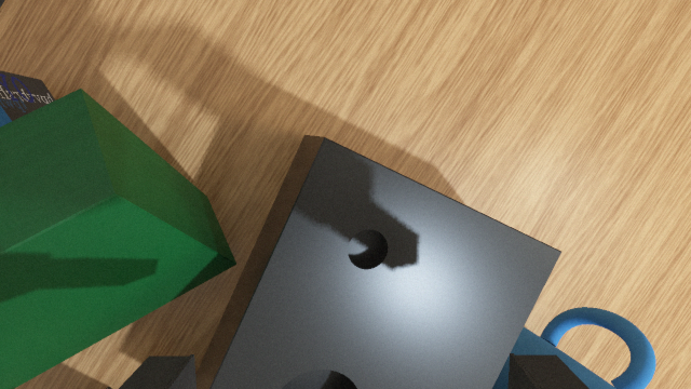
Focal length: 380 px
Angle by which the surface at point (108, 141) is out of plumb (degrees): 0
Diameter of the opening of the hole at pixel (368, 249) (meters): 0.016
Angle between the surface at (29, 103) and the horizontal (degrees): 90
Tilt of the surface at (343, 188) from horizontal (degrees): 0
